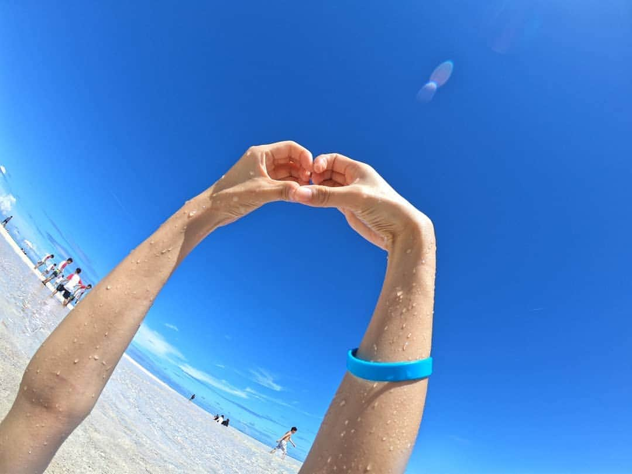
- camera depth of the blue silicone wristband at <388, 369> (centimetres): 30.6
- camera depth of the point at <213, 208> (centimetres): 45.2
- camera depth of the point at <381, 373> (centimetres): 30.7
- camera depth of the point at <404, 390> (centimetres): 30.7
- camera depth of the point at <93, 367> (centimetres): 36.6
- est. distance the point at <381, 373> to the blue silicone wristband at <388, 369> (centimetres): 0.7
